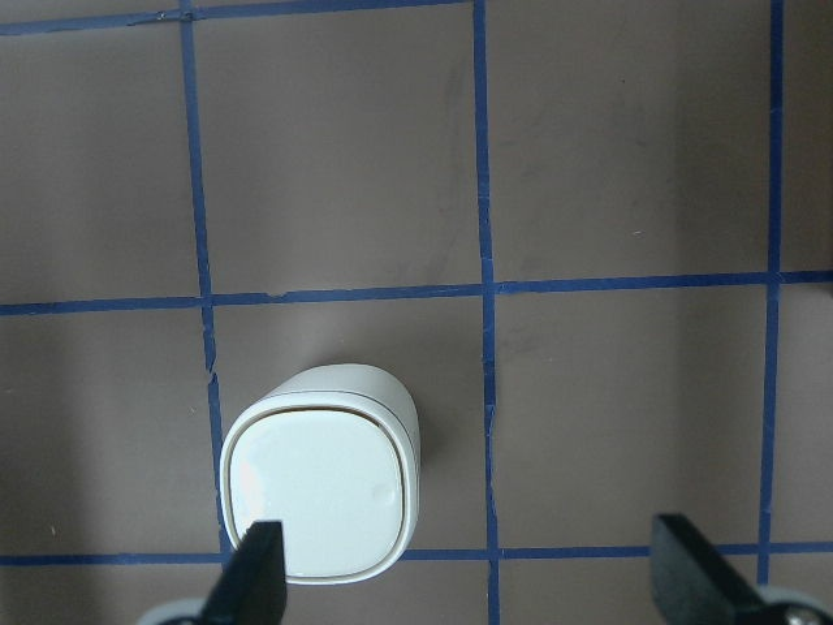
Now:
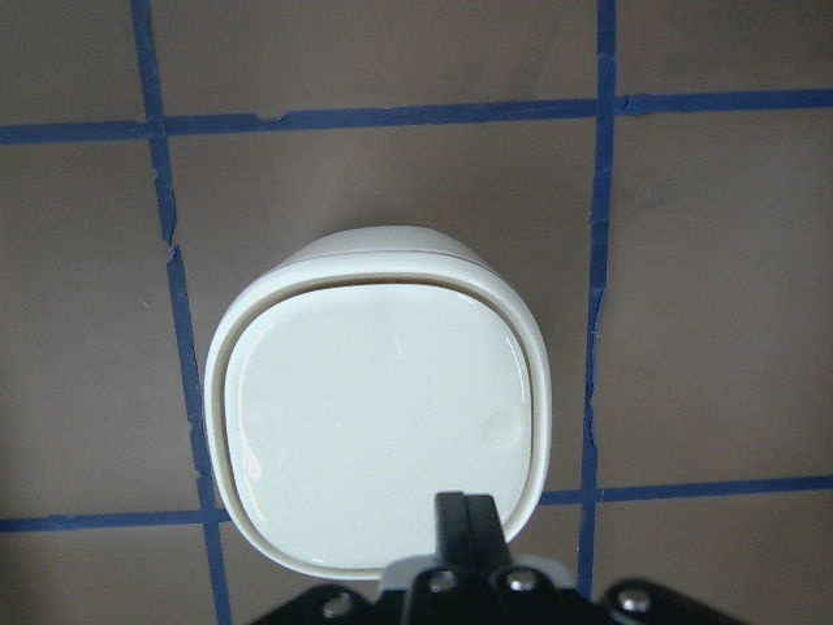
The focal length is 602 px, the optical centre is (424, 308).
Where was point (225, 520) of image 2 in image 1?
hidden
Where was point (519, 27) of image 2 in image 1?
[430, 242]
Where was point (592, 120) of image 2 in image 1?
[480, 297]
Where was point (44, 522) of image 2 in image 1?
[115, 558]
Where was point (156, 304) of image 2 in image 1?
[200, 409]
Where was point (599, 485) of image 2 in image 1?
[500, 546]
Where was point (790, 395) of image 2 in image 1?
[635, 483]
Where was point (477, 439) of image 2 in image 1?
[370, 501]
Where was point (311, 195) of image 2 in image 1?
[300, 342]
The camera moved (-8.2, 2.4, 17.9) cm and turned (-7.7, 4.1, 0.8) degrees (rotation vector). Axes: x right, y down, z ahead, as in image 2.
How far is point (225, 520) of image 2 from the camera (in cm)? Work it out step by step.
In image 1: hidden, so can't triangulate
Estimated depth: about 38.8 cm
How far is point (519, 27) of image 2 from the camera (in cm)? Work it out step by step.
In image 1: (430, 242)
Lens distortion: small
Corrected for the turn = (430, 242) rotated by (7.7, -4.1, -0.8) degrees = (385, 158)
Shift in x = 385 - 519 = -134 px
Pixels from centre = 385 - 424 = -39 px
Depth = (focal length * move right - pixels from centre * move ahead) / shift = (602 * (-8.2) - (-39) * 17.9) / (-134) = (-4936.4 - (-698.1)) / (-134) = -4238.3 / (-134) = 31.6 cm
